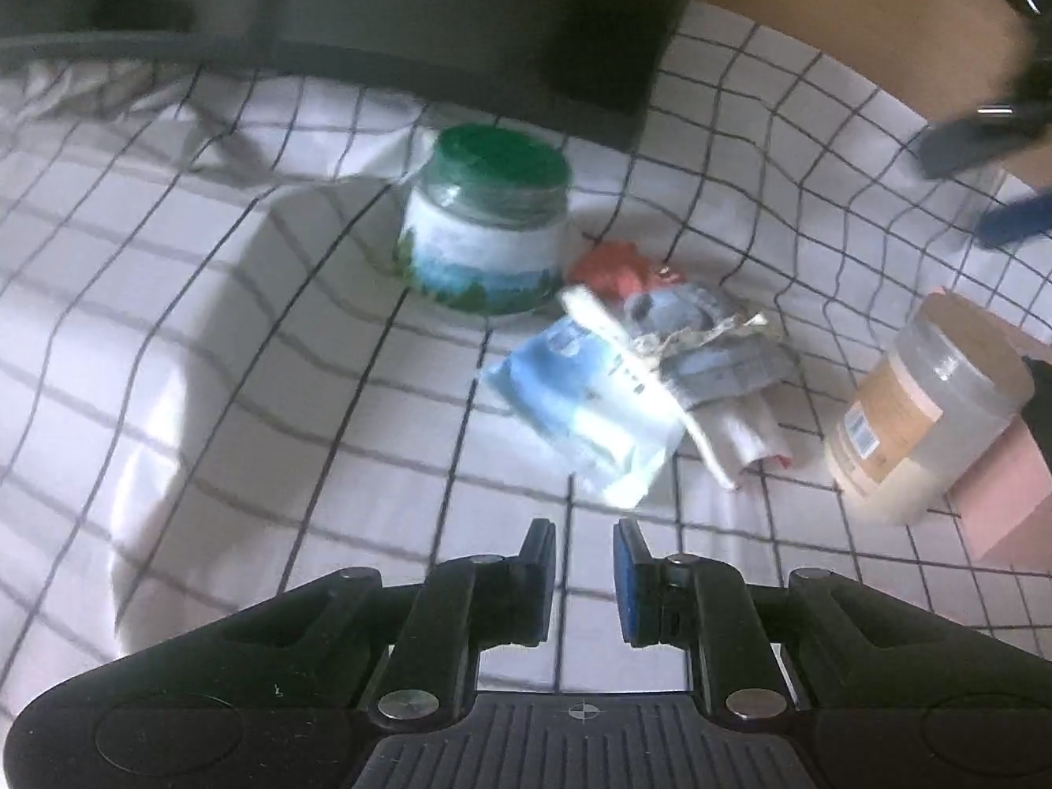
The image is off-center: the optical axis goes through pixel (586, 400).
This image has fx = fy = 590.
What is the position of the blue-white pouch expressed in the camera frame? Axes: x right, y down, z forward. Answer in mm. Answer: (3, 11, 247)
